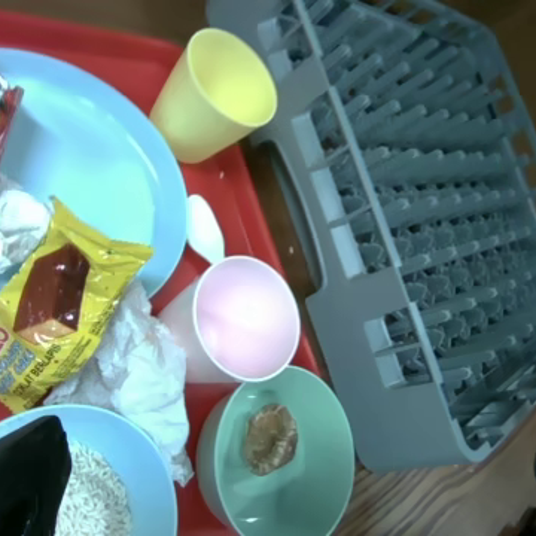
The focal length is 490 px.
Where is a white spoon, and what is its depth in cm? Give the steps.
Location: (204, 233)
Edge pixels: (206, 201), (206, 259)
Apparent size = 259 − 201 = 58 px
True size ≈ 4.7 cm
Distance = focal length × true size / apparent size = 490 × 4.7 / 58 = 39.7 cm
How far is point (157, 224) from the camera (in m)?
0.353
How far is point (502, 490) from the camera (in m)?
0.555
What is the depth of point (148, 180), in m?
0.361
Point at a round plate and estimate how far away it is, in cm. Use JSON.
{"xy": [88, 155], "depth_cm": 33.8}
